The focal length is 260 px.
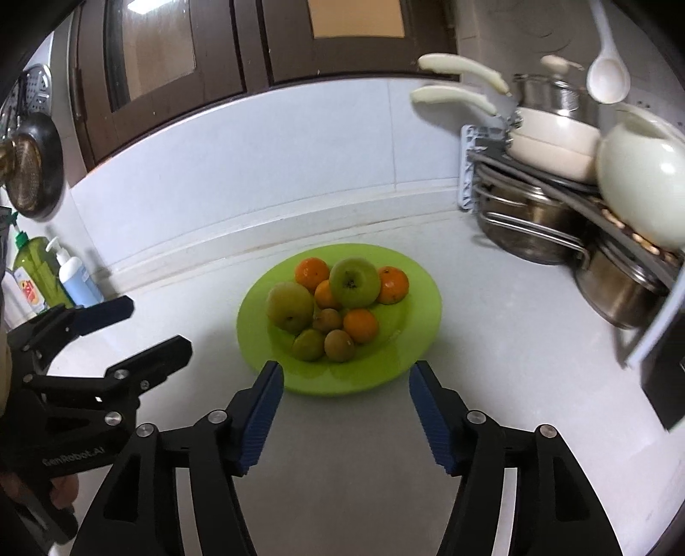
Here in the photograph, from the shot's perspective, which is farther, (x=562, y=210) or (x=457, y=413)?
(x=562, y=210)

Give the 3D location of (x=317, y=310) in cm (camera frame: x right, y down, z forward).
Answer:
(-3.0, 1.6, 27.3)

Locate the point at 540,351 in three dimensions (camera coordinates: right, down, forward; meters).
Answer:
(0.201, 0.059, 0.214)

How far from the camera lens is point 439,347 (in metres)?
0.241

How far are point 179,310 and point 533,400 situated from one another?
444mm

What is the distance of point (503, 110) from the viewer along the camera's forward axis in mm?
273

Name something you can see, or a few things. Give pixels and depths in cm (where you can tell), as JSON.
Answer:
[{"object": "soap bottle", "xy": [75, 276]}, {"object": "lime green plate", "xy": [420, 317], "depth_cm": 25.3}, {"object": "green bottle", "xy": [34, 270]}]

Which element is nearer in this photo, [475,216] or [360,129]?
[360,129]

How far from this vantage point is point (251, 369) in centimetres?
24.7

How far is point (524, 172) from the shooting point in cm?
26.1

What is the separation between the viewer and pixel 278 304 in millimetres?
248

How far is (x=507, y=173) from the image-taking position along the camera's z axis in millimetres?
291

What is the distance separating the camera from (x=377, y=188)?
41.9cm

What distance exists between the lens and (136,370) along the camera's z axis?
0.090 meters

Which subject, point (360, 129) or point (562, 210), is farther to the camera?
point (360, 129)

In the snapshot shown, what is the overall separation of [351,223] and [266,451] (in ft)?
1.182

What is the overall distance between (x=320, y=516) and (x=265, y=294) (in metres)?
0.244

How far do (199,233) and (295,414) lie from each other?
0.343 meters
